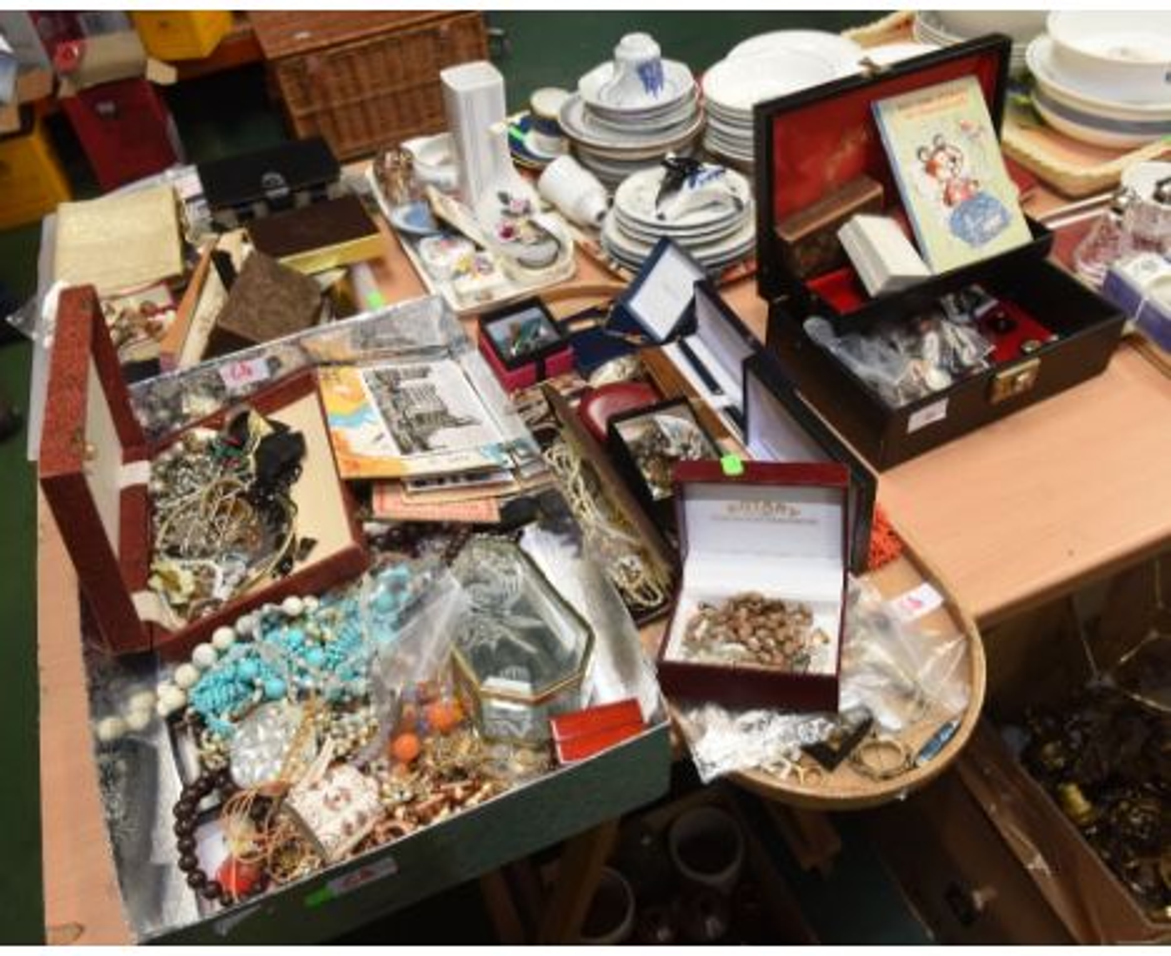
* **deeper object, the red lined jewellery box at 1014,276 vs the shallow box of jewellery at 411,852:** the red lined jewellery box
* **d(the red lined jewellery box at 1014,276, the shallow box of jewellery at 411,852):** 646 millimetres
* **the surface at 301,479 depth (from camera):** 1082 millimetres
* **the surface at 646,757 distance to camera:** 931 millimetres
* **the surface at 1129,374 compared to the surface at 977,21, nearer:** the surface at 1129,374
* **d(the surface at 646,757, the surface at 301,479):** 322 millimetres
